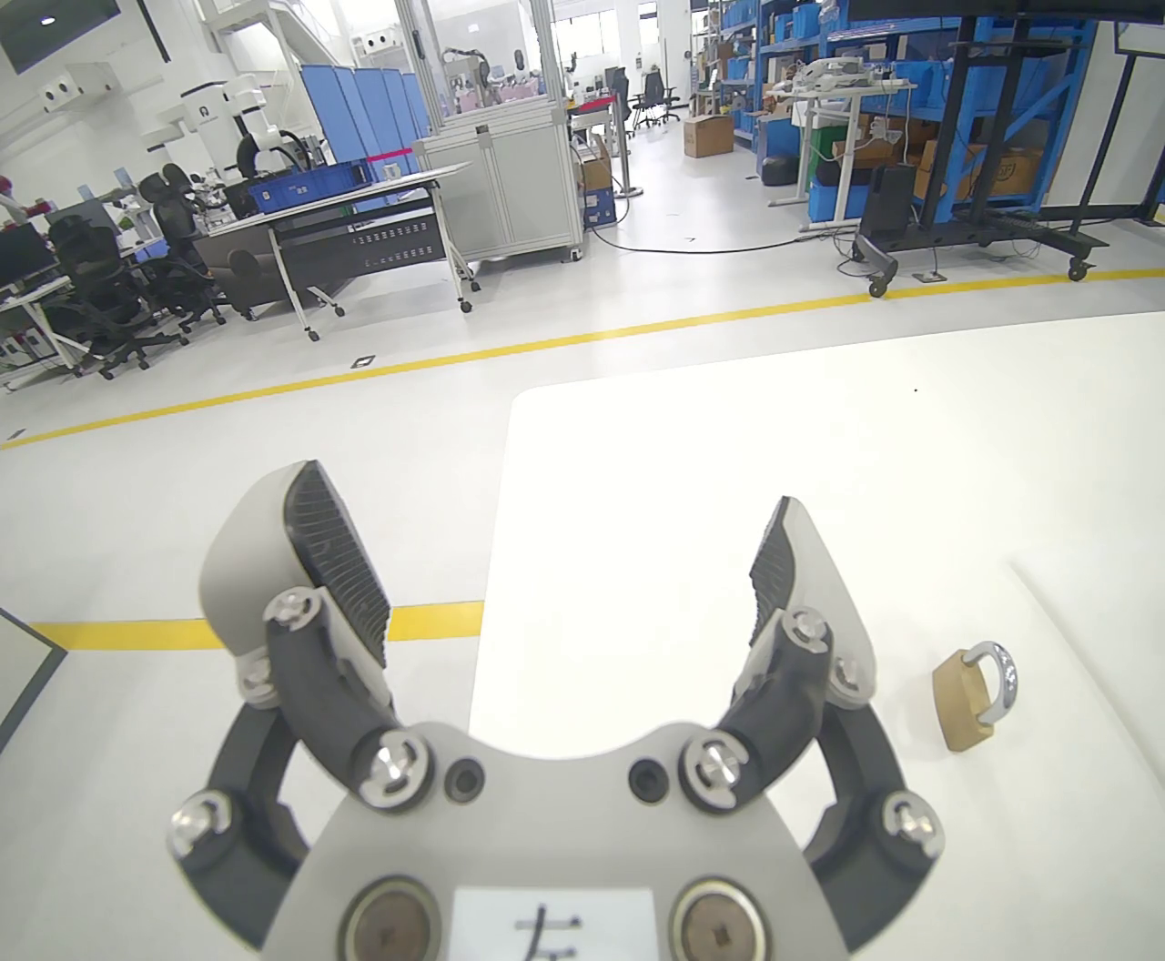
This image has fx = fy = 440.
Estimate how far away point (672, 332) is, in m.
2.043
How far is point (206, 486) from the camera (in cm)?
181.3
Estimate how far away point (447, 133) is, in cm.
254.9
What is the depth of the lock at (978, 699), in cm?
21.0
